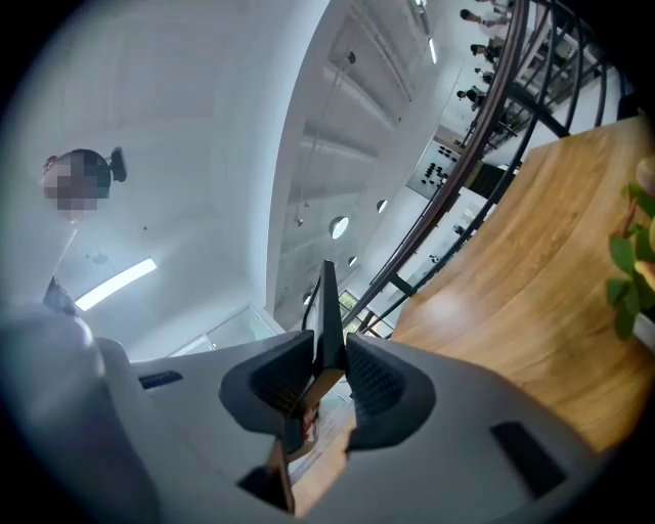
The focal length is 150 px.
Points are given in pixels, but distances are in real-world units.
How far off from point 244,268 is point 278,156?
215.9 cm

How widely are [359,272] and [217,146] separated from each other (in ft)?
22.245

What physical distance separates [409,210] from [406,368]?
6.398 metres

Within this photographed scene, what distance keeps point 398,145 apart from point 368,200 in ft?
7.156

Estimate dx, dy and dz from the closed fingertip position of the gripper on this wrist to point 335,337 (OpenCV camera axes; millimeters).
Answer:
(11, 7, 3)

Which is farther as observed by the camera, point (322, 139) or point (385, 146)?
point (385, 146)

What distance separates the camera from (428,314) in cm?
50.1

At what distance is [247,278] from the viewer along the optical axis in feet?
8.951

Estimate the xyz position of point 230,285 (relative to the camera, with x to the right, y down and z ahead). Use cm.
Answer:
(-186.3, 50.8, 260.0)

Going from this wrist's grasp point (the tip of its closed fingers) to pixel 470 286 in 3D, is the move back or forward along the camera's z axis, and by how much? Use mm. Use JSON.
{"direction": "forward", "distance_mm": 257}

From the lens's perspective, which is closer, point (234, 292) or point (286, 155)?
point (286, 155)

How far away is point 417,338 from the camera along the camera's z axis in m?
0.453

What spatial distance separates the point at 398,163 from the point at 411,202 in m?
1.524

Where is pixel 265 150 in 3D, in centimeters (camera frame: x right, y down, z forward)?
(-57.1, -95.3, 115.7)

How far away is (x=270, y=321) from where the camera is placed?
2415 mm

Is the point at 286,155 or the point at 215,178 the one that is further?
the point at 215,178

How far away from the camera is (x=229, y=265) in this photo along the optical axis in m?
2.688

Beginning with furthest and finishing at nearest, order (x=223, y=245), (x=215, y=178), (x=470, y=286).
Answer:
(x=223, y=245) → (x=215, y=178) → (x=470, y=286)

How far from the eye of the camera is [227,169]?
1590mm

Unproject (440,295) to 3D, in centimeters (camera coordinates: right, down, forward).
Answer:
(42.3, 14.2, 51.0)

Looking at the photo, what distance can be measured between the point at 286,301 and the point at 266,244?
3897 mm

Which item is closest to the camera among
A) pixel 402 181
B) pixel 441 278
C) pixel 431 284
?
pixel 441 278

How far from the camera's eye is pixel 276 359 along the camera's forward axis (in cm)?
7.0

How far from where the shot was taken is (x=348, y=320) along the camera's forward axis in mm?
1437

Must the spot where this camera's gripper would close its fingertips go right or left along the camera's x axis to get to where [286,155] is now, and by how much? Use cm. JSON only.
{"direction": "left", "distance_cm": 35.9}

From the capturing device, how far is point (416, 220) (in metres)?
5.328

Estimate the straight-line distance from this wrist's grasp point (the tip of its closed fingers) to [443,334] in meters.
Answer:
0.425
